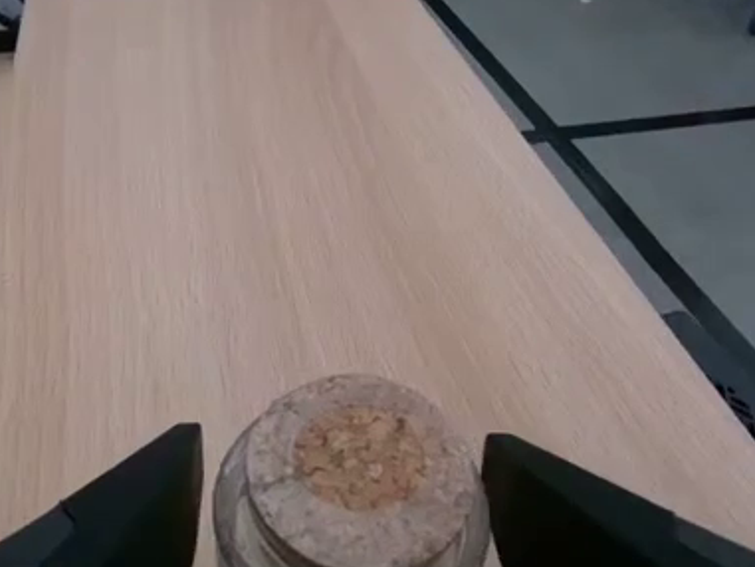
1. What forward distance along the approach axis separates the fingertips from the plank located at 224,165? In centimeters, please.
About 14.4 cm.
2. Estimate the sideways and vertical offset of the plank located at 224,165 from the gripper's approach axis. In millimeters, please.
33 mm to the left and 36 mm up.
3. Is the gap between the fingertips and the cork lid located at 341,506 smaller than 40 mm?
Yes.
